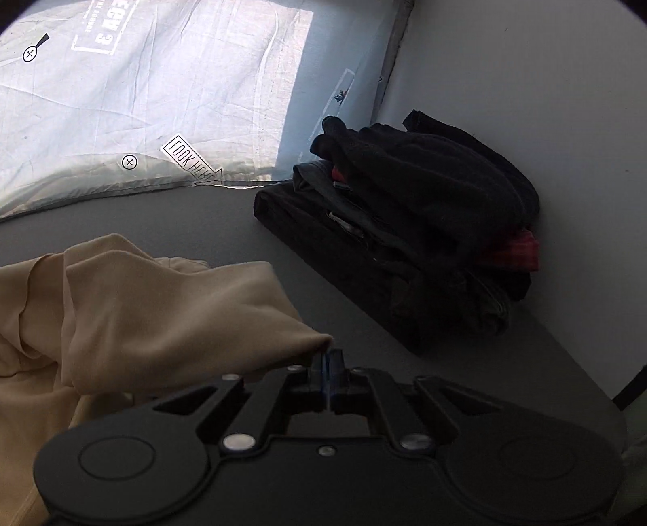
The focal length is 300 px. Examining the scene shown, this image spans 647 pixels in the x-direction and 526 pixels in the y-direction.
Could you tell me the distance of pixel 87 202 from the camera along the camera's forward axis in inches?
14.60

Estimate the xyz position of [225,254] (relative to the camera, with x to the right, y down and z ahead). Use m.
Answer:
(-0.129, -0.033, 0.353)

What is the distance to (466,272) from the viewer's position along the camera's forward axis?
304 millimetres

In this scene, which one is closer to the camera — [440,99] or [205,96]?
[205,96]

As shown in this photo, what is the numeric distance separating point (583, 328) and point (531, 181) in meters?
0.238

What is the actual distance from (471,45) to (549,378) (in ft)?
1.816

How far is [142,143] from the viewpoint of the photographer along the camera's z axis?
1.340 ft

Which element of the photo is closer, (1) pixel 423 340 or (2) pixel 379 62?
(1) pixel 423 340

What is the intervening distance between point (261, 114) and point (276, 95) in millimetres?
45

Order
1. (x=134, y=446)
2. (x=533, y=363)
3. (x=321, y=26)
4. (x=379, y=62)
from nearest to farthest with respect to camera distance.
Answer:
(x=134, y=446) → (x=533, y=363) → (x=321, y=26) → (x=379, y=62)

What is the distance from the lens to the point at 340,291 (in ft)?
1.150

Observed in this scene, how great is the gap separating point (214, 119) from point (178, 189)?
0.140m

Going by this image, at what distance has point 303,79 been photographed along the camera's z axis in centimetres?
46.2

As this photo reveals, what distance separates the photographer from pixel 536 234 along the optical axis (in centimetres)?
38.1

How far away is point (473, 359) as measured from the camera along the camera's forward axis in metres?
0.308

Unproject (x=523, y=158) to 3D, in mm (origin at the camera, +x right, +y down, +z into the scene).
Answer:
(299, -190, 369)

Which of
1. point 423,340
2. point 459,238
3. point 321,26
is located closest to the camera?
point 459,238

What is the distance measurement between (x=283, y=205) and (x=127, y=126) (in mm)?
321

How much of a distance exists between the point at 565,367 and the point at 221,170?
660 millimetres

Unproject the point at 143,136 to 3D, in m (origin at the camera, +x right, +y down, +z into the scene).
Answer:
(-0.321, -0.249, 0.402)

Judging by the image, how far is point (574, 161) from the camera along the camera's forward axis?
0.990 feet

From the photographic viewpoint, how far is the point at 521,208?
260mm

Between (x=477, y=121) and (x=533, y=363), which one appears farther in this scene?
(x=477, y=121)
